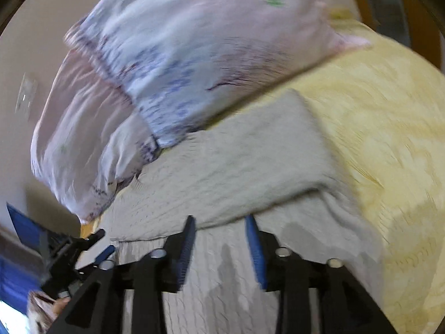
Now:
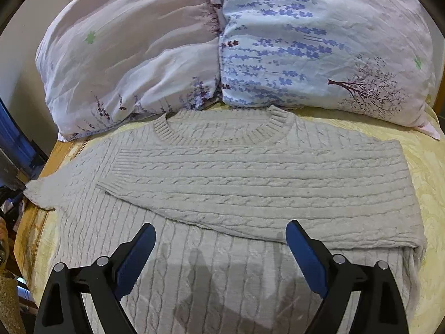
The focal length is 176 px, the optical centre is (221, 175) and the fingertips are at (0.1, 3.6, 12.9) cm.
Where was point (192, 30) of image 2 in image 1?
[117, 112]
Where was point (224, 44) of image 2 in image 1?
[139, 111]
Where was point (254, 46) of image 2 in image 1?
[151, 103]
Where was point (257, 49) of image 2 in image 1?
[153, 104]
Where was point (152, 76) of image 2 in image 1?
[113, 155]
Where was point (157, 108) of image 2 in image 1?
[129, 173]
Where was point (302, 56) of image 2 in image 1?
[180, 89]
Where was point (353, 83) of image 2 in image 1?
[226, 76]
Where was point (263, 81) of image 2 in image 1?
[170, 122]
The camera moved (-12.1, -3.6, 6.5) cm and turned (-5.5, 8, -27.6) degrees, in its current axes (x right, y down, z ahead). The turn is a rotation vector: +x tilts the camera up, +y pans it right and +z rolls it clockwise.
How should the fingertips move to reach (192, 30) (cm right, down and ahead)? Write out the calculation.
In image 1: (117, 112)
Lens distortion: too large to triangulate
Depth by eye ≈ 19.3 cm
Right of the camera ≈ -4.4 cm
Down from the camera ≈ -21.8 cm
From the fingertips = (right, down, depth) − fingertips = (-4.4, -21.8, 19.3) − (0.1, 3.6, 12.9) = (-4.5, -25.4, 6.4) cm
Is that point where the fingertips would close? no
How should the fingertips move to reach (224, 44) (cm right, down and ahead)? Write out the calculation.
In image 1: (139, 111)
Lens distortion: too large to triangulate
Depth by eye ≈ 20.1 cm
Right of the camera ≈ 0.5 cm
Down from the camera ≈ -18.8 cm
From the fingertips = (right, down, depth) − fingertips = (0.5, -18.8, 20.1) − (0.1, 3.6, 12.9) = (0.4, -22.4, 7.2) cm
Is that point where the fingertips would close? no
